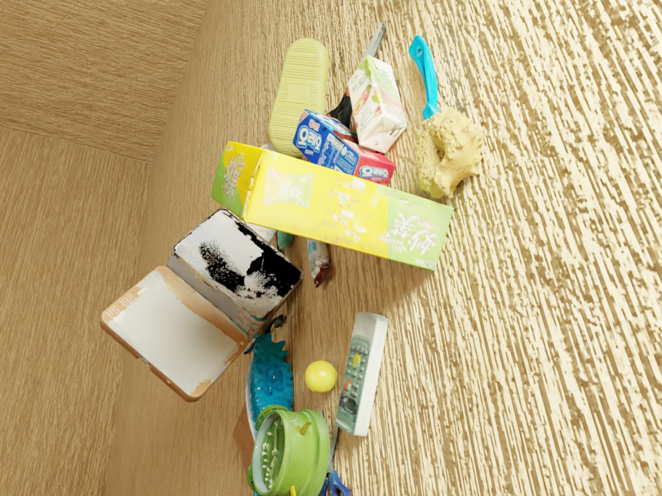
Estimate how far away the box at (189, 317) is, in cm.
92.0
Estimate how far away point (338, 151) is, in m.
0.81
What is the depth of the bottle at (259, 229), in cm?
110.0
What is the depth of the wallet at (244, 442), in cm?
101.4
